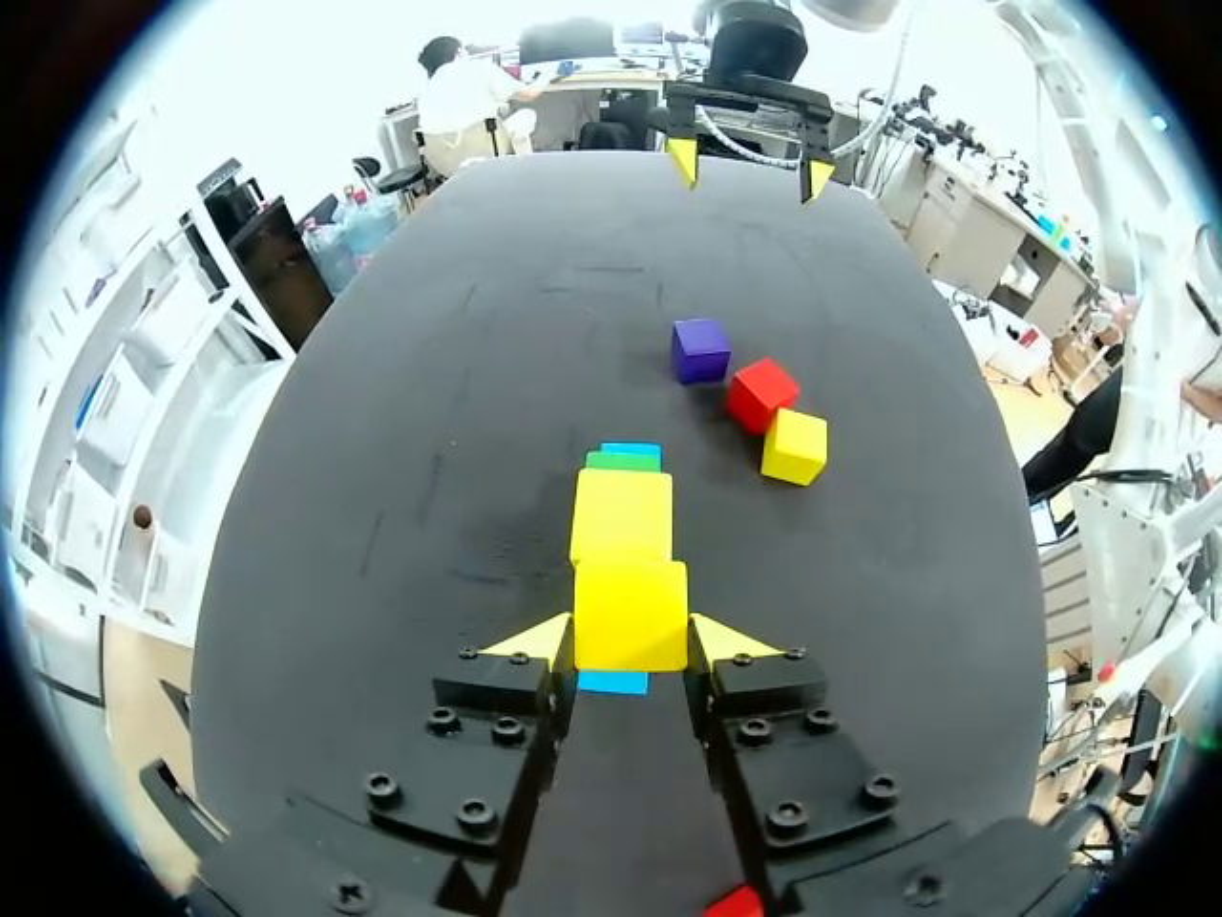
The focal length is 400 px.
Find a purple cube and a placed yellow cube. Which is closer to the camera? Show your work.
Purple cube: at (697, 342), depth ≈ 23.9 cm
Placed yellow cube: at (621, 511), depth ≈ 12.3 cm
Comparison: 12.3 < 23.9
Closer to the camera: placed yellow cube
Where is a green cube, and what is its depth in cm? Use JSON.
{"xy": [621, 459], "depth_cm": 16.7}
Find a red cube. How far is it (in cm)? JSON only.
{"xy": [760, 390], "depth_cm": 22.1}
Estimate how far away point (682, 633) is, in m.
0.106
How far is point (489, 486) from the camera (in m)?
0.225
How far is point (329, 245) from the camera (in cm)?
120.9
